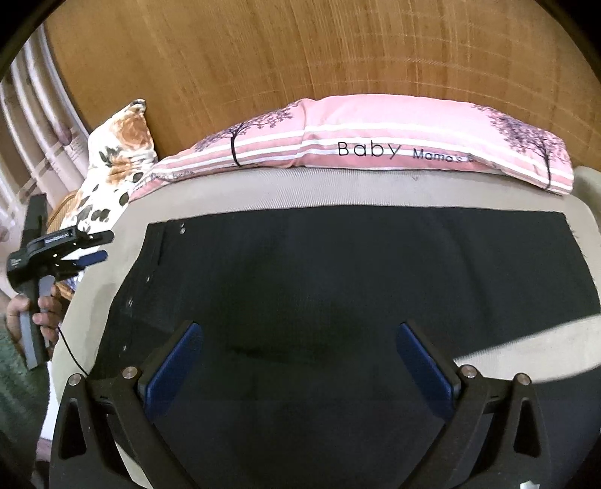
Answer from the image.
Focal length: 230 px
Of the beige bed at (263, 192) and the spot at (479, 241), the one in front from the camera's view is the spot at (479, 241).
Of the floral pillow at (117, 161) and the spot at (113, 284), the one in front from the camera's view is the spot at (113, 284).
Of the spot at (263, 174) and the pink striped pillow at (376, 143), the one in front from the camera's view is the pink striped pillow at (376, 143).
Of the spot at (160, 272) and the spot at (212, 69), the one in front from the camera's view is the spot at (160, 272).
The Euclidean distance from the spot at (263, 174) to the pink striped pillow at (376, 143) measures 20 cm.
Along the camera's viewing axis, the spot at (434, 82) is 31 cm out.
The spot at (260, 134) is at a depth of 36 cm.
